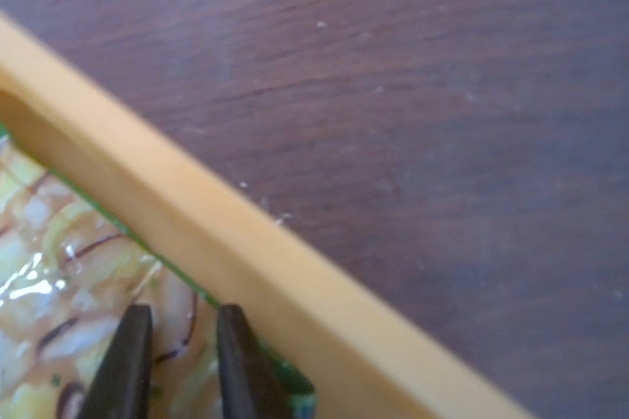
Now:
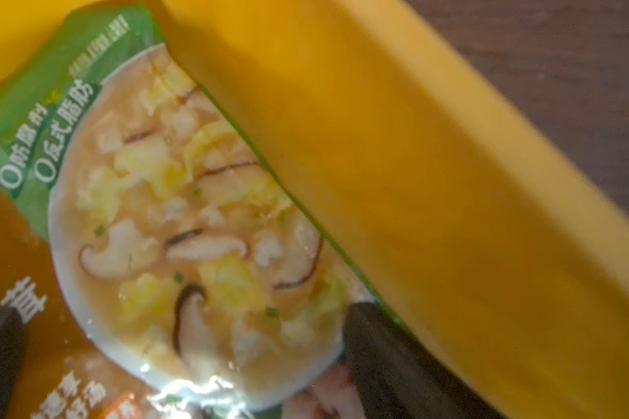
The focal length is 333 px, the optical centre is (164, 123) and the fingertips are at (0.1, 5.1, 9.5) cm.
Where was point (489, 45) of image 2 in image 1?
[329, 72]
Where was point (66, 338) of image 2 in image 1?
out of view
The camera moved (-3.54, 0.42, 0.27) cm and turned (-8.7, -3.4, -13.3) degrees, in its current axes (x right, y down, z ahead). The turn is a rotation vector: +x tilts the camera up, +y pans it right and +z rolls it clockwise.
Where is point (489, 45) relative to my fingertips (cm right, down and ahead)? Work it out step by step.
Same point in image 1: (329, 72)
Lens distortion: small
Corrected for the turn = (329, 72) rotated by (8.7, 3.4, 13.3) degrees = (373, 61)
Disparity in x = 373 − 489 = -116 px
Pixels from centre = 373 − 164 = 209 px
Depth = (focal length × move right − pixels from centre × move ahead) / disparity = (333 × (-3.54) − 209 × 0.27) / (-116) = (-1178.82 − 56.43) / (-116) = -1235.25 / (-116) = 10.6 cm
Right of the camera ≈ 10.4 cm
Down from the camera ≈ -2.3 cm
From the fingertips = (right, down, depth) − fingertips = (10.4, -2.3, 10.6) − (0.1, 5.1, 9.5) = (10.3, -7.4, 1.1) cm
Between the fingers? no
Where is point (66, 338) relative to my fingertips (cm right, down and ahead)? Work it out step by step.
Same point in image 1: out of view, so can't triangulate
Estimated depth ≈ 9.0 cm
Right of the camera ≈ -2.7 cm
Down from the camera ≈ 5.4 cm
From the fingertips = (right, down, depth) − fingertips = (-2.7, 5.4, 9.0) − (0.1, 5.1, 9.5) = (-2.8, 0.3, -0.5) cm
Between the fingers? maybe
